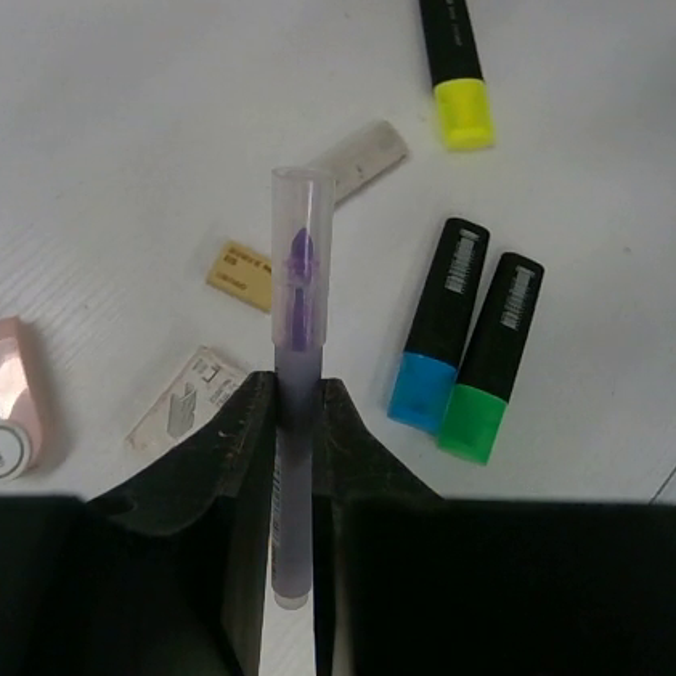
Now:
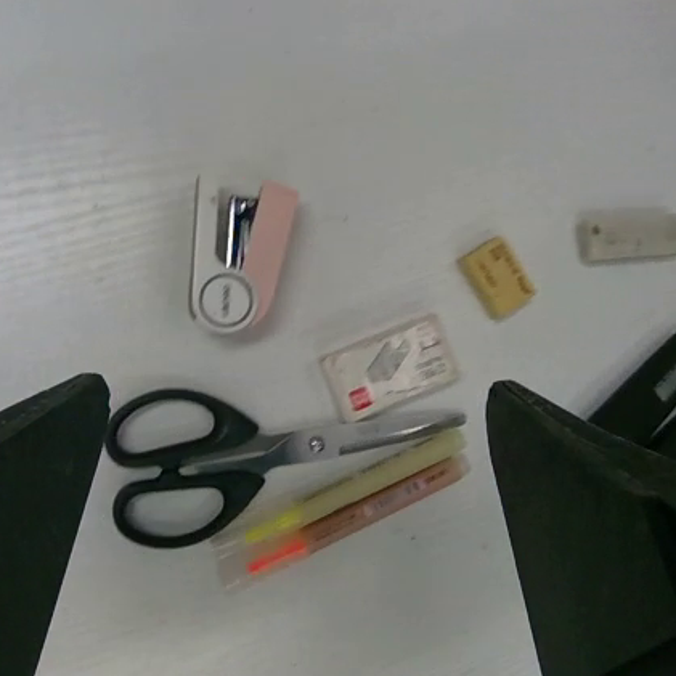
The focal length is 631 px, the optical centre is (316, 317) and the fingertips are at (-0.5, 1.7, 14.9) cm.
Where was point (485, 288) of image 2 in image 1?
[240, 292]
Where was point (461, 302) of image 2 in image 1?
[231, 314]
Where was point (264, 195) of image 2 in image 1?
out of view
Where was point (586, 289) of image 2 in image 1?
[345, 231]
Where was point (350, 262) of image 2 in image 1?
[110, 341]
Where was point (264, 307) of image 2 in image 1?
[36, 436]
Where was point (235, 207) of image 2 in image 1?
out of view
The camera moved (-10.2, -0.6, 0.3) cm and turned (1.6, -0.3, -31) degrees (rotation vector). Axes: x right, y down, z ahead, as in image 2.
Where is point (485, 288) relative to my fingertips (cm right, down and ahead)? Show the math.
Same point in image 1: (240, 292)
Lens distortion: small
Corrected for the turn = (240, 292) rotated by (-1.6, 0.3, 31) degrees = (262, 274)
Parallax in x = 262 - 485 = -223 px
Pixels from centre = 262 - 316 = -54 px
Depth = (focal length * move right - pixels from centre * move ahead) / parallax = (631 * (-10.2) - (-54) * 0.3) / (-223) = (-6436.2 - (-16.2)) / (-223) = -6420 / (-223) = 28.8 cm
Right of the camera = (x - centre x) * depth / focal length = (485 - 316) * 28.8 / 631 = 7.7 cm
Down from the camera = (y - centre y) * depth / focal length = (288 - 317) * 28.8 / 631 = -1.3 cm
From the fingertips = (right, down, depth) - fingertips = (7.7, -1.3, 28.8) - (-0.5, 1.7, 14.9) = (8.2, -3.0, 13.9) cm
If I closed now, would that point be between the fingertips? no
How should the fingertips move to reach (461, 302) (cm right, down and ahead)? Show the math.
Same point in image 1: (231, 314)
Lens distortion: small
Corrected for the turn = (231, 314) rotated by (-1.6, 0.3, 31) degrees = (243, 288)
Parallax in x = 243 - 461 = -218 px
Pixels from centre = 243 - 316 = -73 px
Depth = (focal length * move right - pixels from centre * move ahead) / parallax = (631 * (-10.2) - (-73) * 0.3) / (-218) = (-6436.2 - (-21.9)) / (-218) = -6414.3 / (-218) = 29.4 cm
Right of the camera = (x - centre x) * depth / focal length = (461 - 316) * 29.4 / 631 = 6.8 cm
Down from the camera = (y - centre y) * depth / focal length = (302 - 317) * 29.4 / 631 = -0.7 cm
From the fingertips = (right, down, depth) - fingertips = (6.8, -0.7, 29.4) - (-0.5, 1.7, 14.9) = (7.3, -2.4, 14.5) cm
If I closed now, would that point be between the fingertips? no
